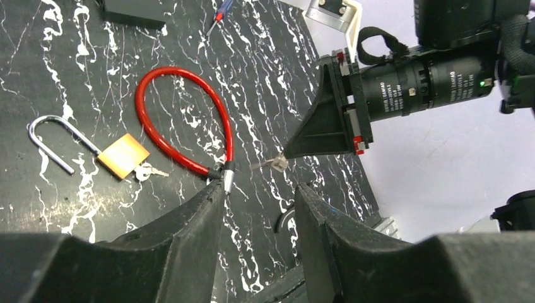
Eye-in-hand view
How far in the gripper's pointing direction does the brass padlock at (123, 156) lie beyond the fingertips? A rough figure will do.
16 cm.

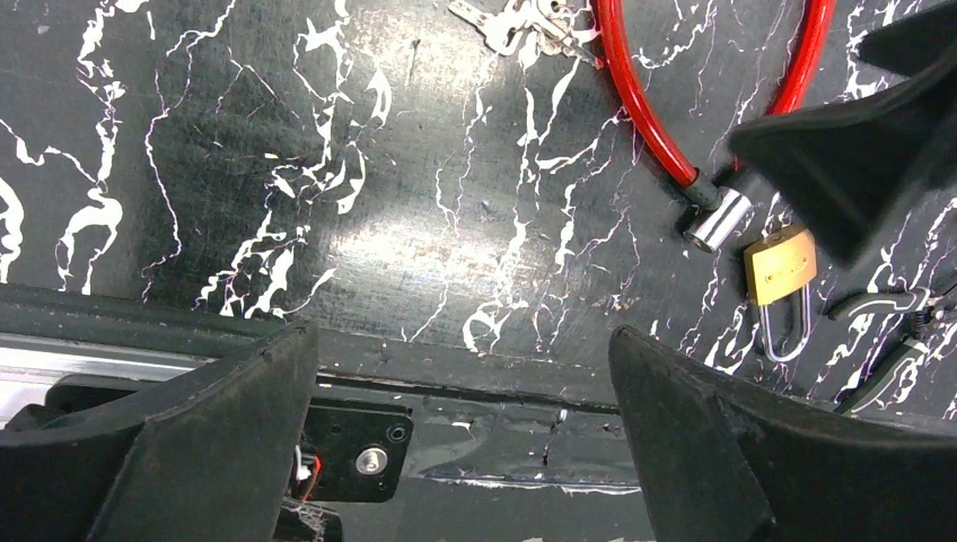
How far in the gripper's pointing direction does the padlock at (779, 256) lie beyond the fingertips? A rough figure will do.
15 cm.

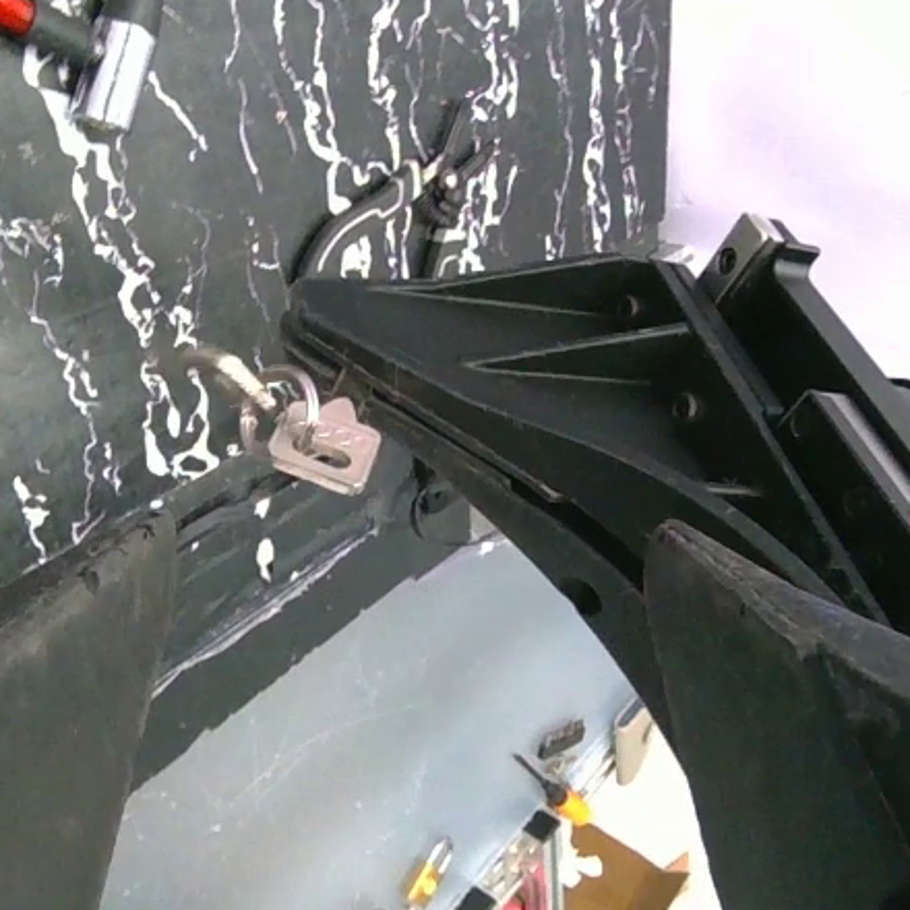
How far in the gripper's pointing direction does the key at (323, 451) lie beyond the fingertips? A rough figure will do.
2 cm.

